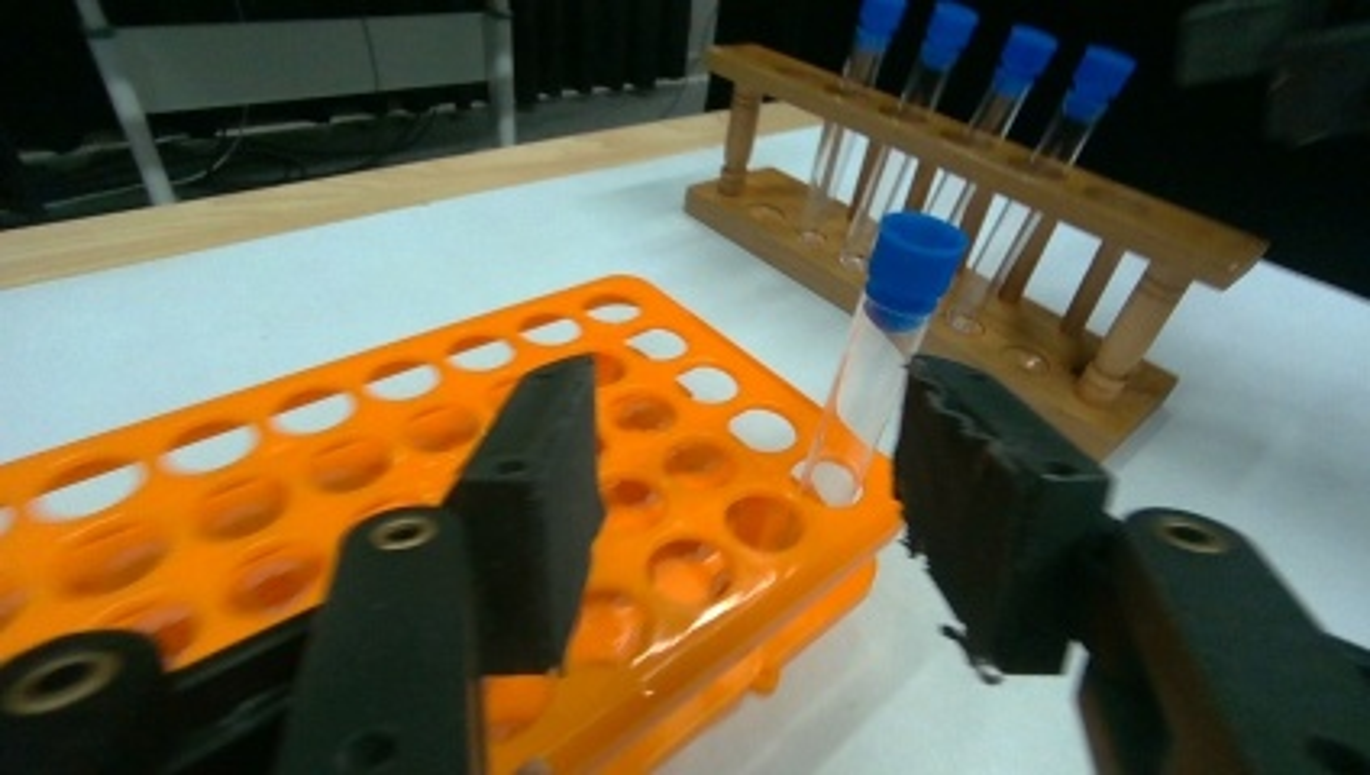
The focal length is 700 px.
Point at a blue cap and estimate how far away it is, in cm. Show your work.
Pixel: (919, 247)
Edges: (892, 331), (930, 218)
Apparent size = sqrt((930 - 892)^2 + (331 - 218)^2) = 119 px
True size ≈ 2.2 cm
Distance from the camera = focal length * true size / apparent size = 700 * 2.2 / 119 = 12.9 cm
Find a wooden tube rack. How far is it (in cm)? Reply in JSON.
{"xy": [1087, 379], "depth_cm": 26.5}
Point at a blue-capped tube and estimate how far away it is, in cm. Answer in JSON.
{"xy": [864, 66], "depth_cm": 29.3}
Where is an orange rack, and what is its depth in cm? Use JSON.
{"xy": [179, 521], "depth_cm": 14.1}
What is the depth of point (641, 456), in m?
0.171
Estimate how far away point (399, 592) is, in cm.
6.2
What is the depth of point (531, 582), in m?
0.077
